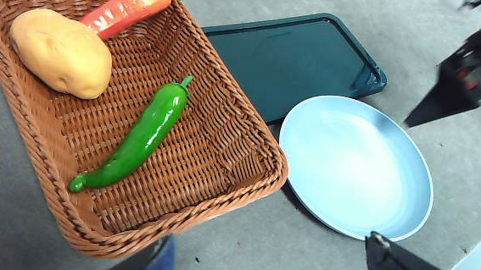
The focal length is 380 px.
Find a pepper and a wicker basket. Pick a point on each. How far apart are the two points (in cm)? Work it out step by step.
Pepper: pixel (162, 112), depth: about 36.6 cm
Wicker basket: pixel (220, 159), depth: about 39.7 cm
Offset in the image plane: about 6.7 cm
Depth offset = 39.7 - 36.6 = 3.1 cm
Total distance = sqrt(offset in the image plane^2 + depth offset^2) = sqrt(6.7^2 + 3.1^2) = 7.4 cm
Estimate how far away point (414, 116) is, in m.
0.448
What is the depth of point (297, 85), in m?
0.511
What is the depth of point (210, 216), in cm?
30.5
